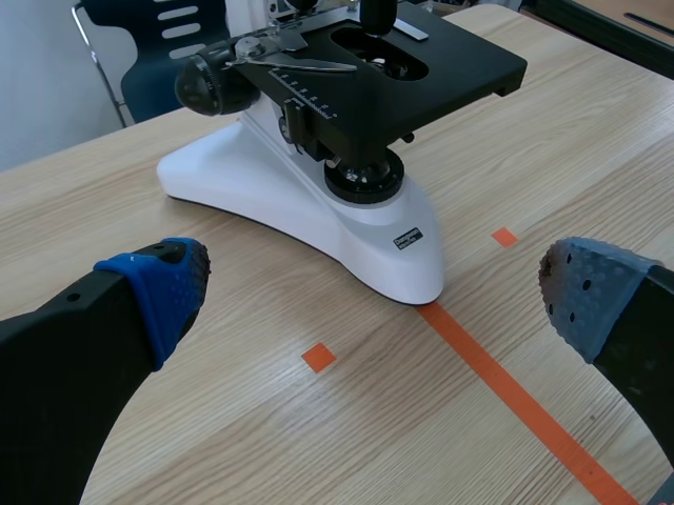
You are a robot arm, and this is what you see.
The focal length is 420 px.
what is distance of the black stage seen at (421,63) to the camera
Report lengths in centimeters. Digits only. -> 25.4
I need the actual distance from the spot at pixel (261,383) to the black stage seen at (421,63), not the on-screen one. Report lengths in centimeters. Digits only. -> 24.9
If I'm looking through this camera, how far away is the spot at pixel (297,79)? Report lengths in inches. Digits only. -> 9.6
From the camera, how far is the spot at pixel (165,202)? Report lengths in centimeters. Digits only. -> 43.0
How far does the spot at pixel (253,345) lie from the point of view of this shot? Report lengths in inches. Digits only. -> 13.1
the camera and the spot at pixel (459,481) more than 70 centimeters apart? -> no
